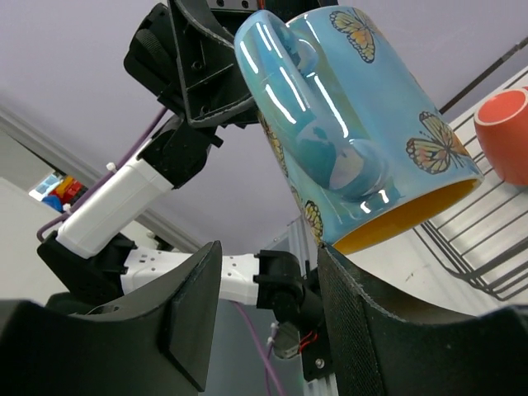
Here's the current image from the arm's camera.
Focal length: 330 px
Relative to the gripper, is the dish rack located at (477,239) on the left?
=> No.
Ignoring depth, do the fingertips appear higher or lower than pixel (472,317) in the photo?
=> Higher.
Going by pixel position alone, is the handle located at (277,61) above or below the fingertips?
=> Above.
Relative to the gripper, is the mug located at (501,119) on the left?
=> No.
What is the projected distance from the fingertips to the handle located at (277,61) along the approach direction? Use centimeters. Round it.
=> 3 cm.
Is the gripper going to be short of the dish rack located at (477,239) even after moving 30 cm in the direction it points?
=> No.
